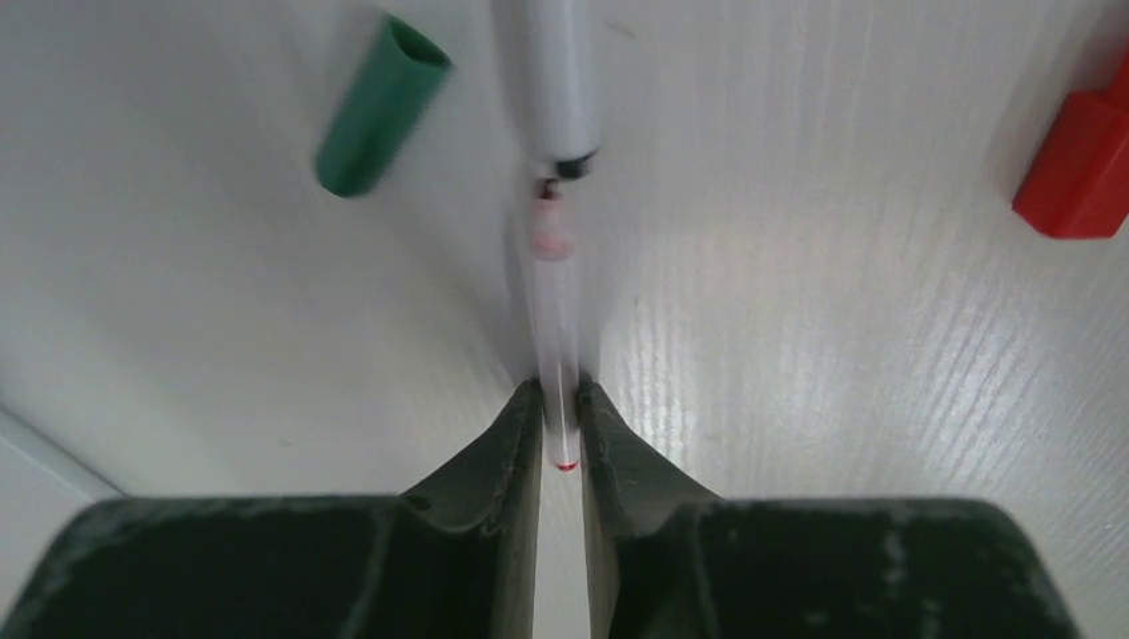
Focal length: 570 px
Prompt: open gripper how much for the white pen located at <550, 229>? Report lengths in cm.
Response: Roughly 1.0 centimeters.

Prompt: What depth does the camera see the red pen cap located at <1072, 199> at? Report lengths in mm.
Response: Approximately 101 millimeters.

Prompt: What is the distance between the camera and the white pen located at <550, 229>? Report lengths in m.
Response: 0.115 meters.

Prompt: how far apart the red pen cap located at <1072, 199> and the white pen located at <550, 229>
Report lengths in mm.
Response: ~94 millimeters

